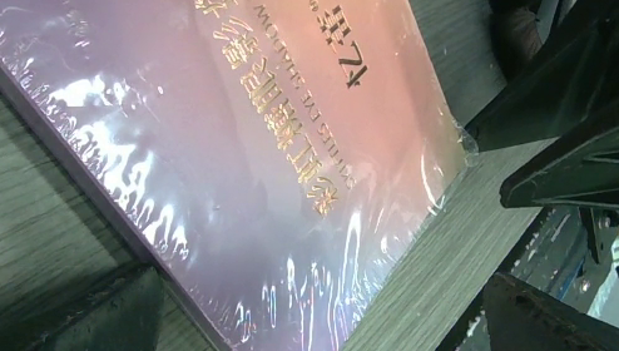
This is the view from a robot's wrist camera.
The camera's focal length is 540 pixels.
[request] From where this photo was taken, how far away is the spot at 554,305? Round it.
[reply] 11 centimeters
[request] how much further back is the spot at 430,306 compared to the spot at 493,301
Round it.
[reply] 12 centimeters
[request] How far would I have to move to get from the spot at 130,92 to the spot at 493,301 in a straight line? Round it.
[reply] 11 centimeters
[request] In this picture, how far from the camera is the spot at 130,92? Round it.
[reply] 14 centimeters
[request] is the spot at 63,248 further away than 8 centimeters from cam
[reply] Yes
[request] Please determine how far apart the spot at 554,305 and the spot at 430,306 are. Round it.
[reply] 15 centimeters
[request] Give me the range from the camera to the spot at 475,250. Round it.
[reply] 29 centimeters
